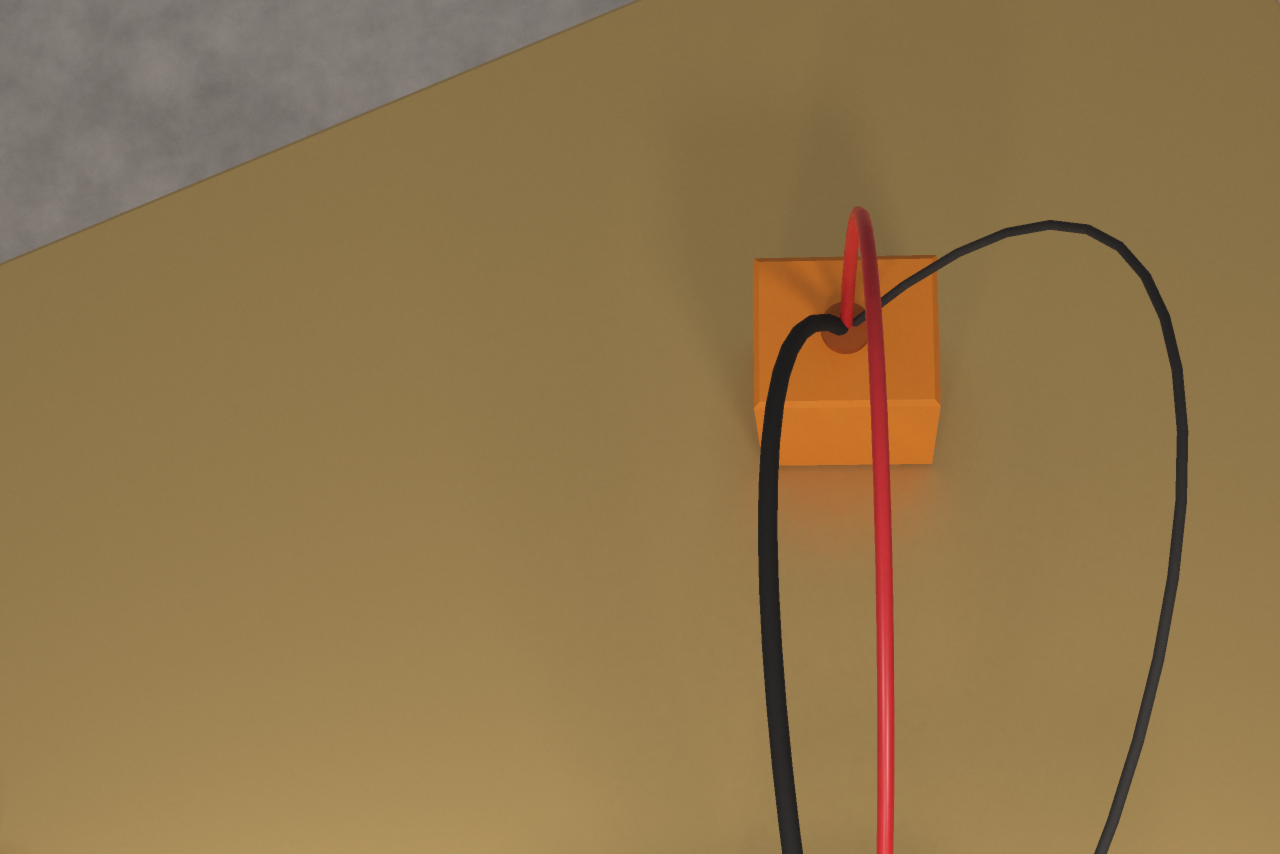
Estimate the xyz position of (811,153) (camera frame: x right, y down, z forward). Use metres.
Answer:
(0.069, -0.110, 0.958)

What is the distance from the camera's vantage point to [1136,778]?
88.8 centimetres

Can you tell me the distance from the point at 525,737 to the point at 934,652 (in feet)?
0.523

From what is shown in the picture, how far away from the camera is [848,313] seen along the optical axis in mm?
824

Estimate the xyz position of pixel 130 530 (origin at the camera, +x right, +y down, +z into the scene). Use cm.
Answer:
(-20.2, 4.1, 94.5)

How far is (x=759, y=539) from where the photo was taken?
28.55 inches

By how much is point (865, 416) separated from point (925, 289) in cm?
5.0

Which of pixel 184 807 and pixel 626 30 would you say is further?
pixel 626 30

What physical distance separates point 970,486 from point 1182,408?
28.8 centimetres

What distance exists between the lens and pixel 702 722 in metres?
0.907

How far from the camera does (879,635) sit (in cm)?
62.7

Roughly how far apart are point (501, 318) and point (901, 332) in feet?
0.612

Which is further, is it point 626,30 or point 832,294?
point 626,30

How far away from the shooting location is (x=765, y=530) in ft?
2.379

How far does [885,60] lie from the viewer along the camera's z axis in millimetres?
964

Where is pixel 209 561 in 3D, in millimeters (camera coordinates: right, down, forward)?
(-170, 53, 939)

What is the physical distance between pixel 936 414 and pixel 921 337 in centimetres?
2.9

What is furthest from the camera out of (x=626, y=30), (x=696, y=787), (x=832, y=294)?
(x=626, y=30)

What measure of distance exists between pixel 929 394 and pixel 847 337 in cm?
3.5

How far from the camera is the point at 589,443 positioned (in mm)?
937

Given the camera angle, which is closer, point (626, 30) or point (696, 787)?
point (696, 787)

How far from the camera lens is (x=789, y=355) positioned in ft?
2.551

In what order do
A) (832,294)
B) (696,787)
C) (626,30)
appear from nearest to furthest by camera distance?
(832,294), (696,787), (626,30)
